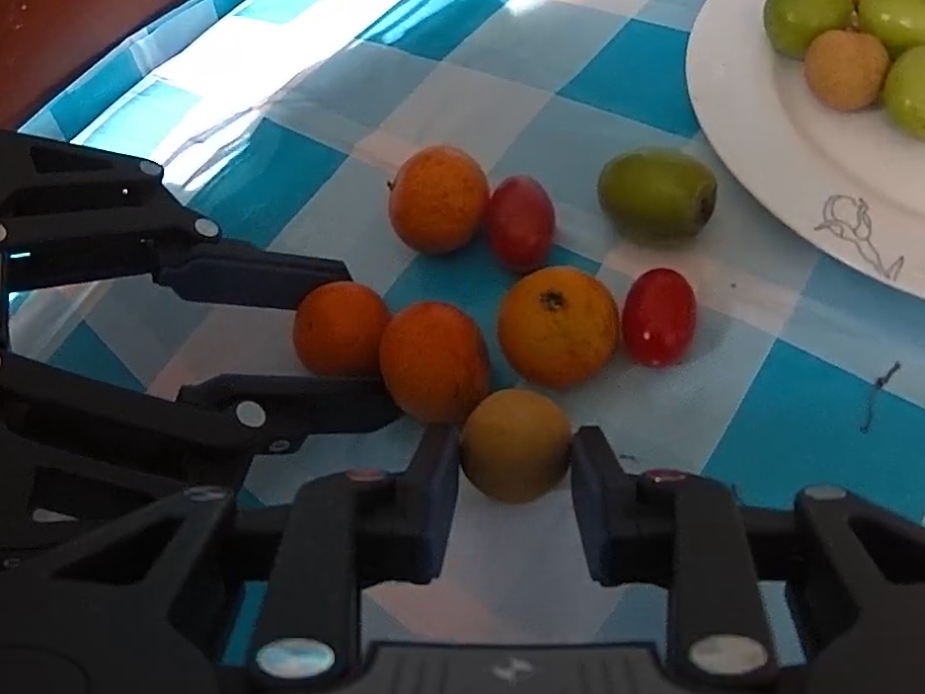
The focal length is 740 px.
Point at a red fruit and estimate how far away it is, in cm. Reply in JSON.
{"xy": [659, 303], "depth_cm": 18.4}
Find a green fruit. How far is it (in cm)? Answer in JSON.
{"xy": [659, 196], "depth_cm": 20.0}
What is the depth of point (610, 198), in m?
0.21
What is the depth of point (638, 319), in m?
0.18
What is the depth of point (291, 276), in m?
0.20
